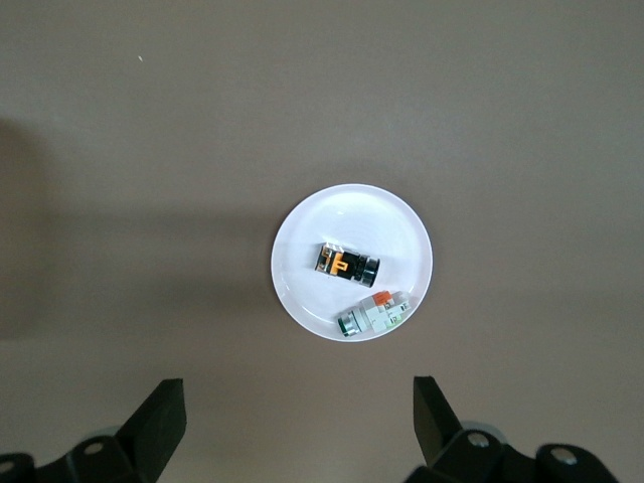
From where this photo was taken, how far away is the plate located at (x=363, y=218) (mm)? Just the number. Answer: 447
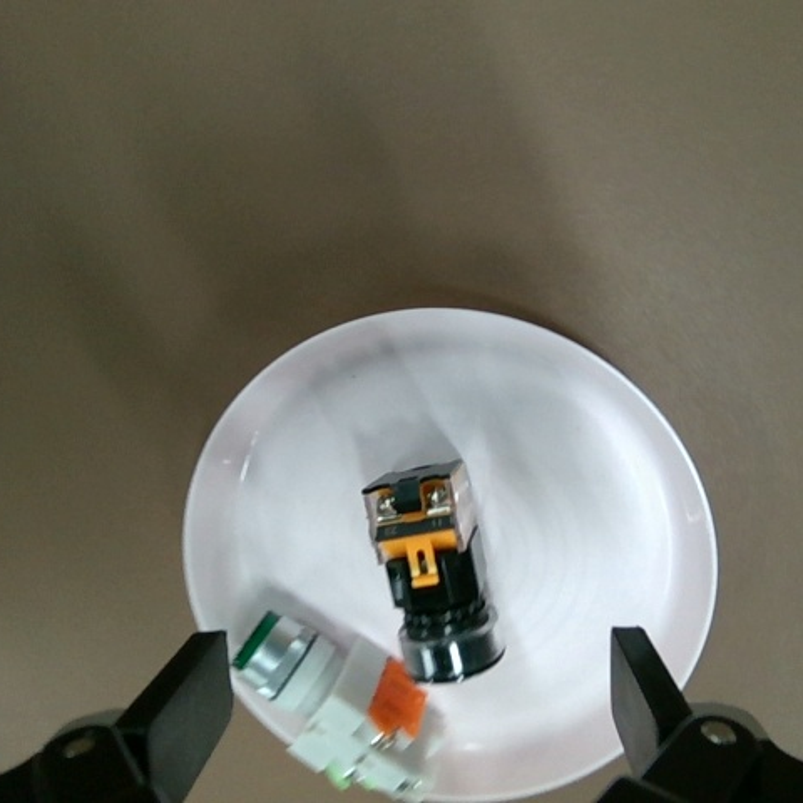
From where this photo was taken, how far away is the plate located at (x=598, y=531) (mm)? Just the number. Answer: 227
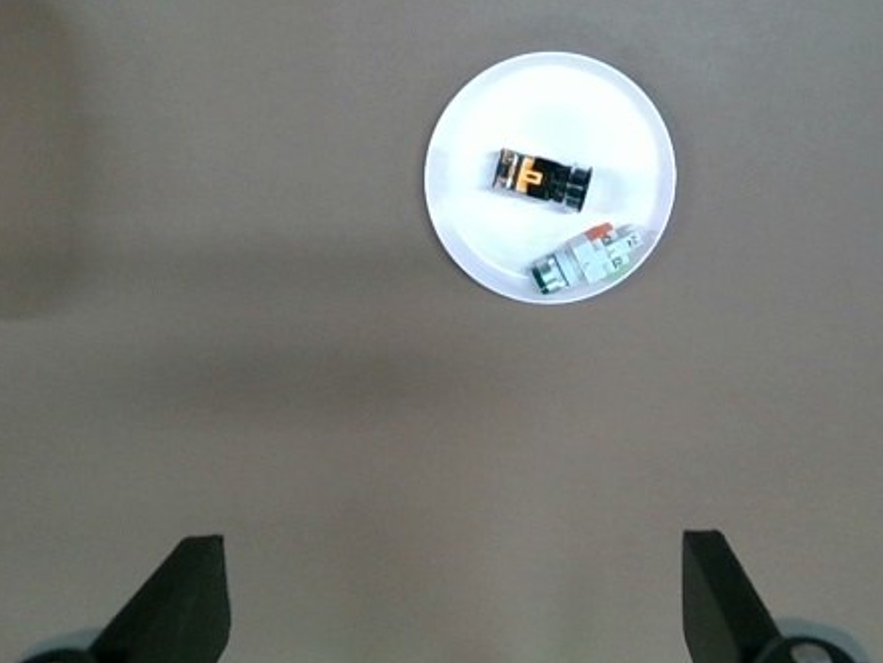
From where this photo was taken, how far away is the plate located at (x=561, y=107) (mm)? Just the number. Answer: 570
